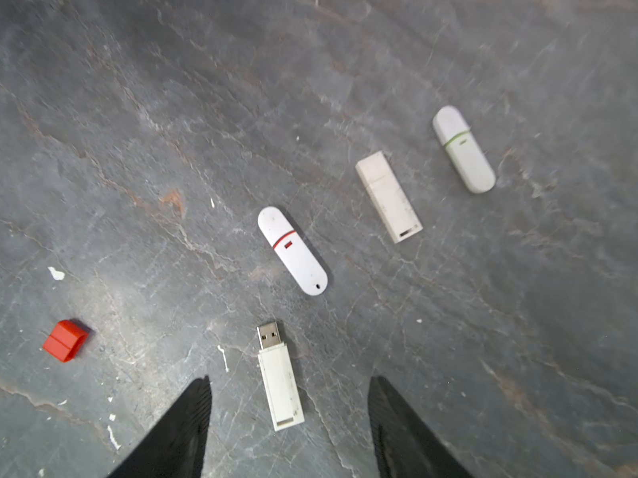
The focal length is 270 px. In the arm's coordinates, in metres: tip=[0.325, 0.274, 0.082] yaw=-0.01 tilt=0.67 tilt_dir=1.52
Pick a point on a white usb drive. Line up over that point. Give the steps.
White usb drive: pixel (280, 385)
Where the gripper would land: (288, 354)
Offset right in the image ≈ -0.005 m
Offset up in the image ≈ -0.016 m
Image right, in the arm's axes = (cos(yaw), sin(yaw)) = (cos(-0.01), sin(-0.01)) = (1.000, -0.010)
Image up, in the arm's axes = (-sin(yaw), cos(yaw)) = (0.010, 1.000)
Move = offset right * image right + offset up * image up = -0.005 * (1.000, -0.010) + (-0.016) * (0.010, 1.000) = (-0.005, -0.016) m
Target = tip + move = (0.325, 0.274) + (-0.005, -0.016) = (0.320, 0.258) m
Distance to move = sqrt((-0.005)^2 + (-0.016)^2) = 0.017 m
Lined up before the move (within 0.02 m)? 0.017 < 0.02, so yes
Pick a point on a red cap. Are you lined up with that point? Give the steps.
Red cap: pixel (65, 341)
Where the gripper would land: (288, 354)
Offset right in the image ≈ -0.130 m
Offset up in the image ≈ 0.006 m
Image right, in the arm's axes = (cos(yaw), sin(yaw)) = (cos(-0.01), sin(-0.01)) = (1.000, -0.010)
Image up, in the arm's axes = (-sin(yaw), cos(yaw)) = (0.010, 1.000)
Move = offset right * image right + offset up * image up = -0.130 * (1.000, -0.010) + 0.006 * (0.010, 1.000) = (-0.130, 0.007) m
Target = tip + move = (0.325, 0.274) + (-0.130, 0.007) = (0.195, 0.281) m
Distance to move = sqrt((-0.130)^2 + 0.007^2) = 0.130 m
Lined up (within 0.02 m)? 0.130 >= 0.02, so no
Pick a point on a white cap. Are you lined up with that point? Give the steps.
White cap: pixel (450, 125)
Where the gripper would land: (288, 354)
Offset right in the image ≈ 0.110 m
Offset up in the image ≈ 0.138 m
Image right, in the arm's axes = (cos(yaw), sin(yaw)) = (cos(-0.01), sin(-0.01)) = (1.000, -0.010)
Image up, in the arm's axes = (-sin(yaw), cos(yaw)) = (0.010, 1.000)
Move = offset right * image right + offset up * image up = 0.110 * (1.000, -0.010) + 0.138 * (0.010, 1.000) = (0.111, 0.137) m
Target = tip + move = (0.325, 0.274) + (0.111, 0.137) = (0.436, 0.411) m
Distance to move = sqrt(0.111^2 + 0.137^2) = 0.176 m
Lined up (within 0.02 m)? 0.176 >= 0.02, so no
